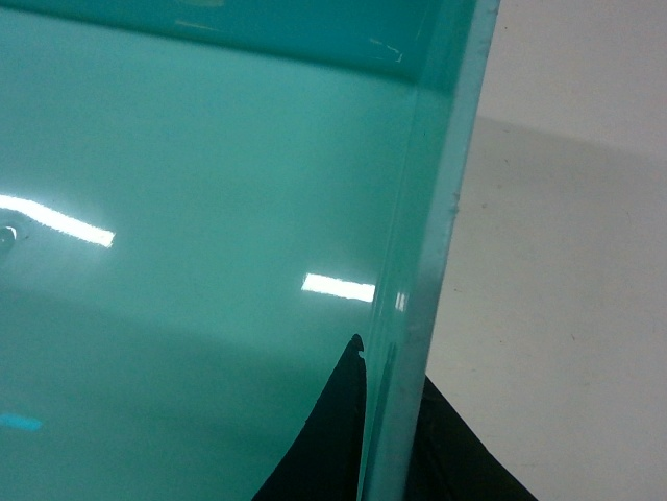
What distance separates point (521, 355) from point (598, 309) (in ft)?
0.123

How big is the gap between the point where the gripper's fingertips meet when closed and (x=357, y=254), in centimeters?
7.1

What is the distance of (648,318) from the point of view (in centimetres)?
16.2

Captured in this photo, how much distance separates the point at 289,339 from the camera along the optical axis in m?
0.161

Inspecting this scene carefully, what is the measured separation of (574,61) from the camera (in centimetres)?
19.9

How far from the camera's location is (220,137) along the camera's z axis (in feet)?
0.592

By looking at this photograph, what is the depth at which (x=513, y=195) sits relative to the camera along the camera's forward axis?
17.8cm

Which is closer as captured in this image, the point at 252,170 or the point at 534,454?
the point at 534,454

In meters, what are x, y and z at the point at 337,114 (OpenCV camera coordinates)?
(-0.002, -0.063, 0.181)

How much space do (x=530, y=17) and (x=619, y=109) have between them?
2.53 inches

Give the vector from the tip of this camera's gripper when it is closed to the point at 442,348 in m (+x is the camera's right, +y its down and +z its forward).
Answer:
(0.029, 0.011, 0.056)

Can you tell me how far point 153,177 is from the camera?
0.584 ft

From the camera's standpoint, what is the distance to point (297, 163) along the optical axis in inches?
6.97

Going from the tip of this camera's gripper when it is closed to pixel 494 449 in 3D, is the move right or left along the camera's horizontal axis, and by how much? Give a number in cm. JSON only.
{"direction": "right", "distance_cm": 4.5}

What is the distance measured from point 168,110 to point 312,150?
0.068 meters

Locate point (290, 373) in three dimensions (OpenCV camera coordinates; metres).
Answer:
(-0.019, 0.043, 0.158)

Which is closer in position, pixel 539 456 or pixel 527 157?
pixel 539 456

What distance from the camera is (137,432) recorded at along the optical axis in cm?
15.7

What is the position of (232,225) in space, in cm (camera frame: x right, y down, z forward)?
(-4.5, -1.4, 17.2)

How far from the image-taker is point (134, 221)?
174mm

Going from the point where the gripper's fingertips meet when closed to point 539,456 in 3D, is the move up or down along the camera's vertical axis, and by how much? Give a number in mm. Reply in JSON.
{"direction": "down", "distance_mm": 47}

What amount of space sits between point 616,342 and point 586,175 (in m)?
0.072

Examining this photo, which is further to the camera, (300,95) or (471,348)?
(300,95)

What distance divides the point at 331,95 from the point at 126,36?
10.2 centimetres

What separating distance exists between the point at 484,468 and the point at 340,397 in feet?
0.089
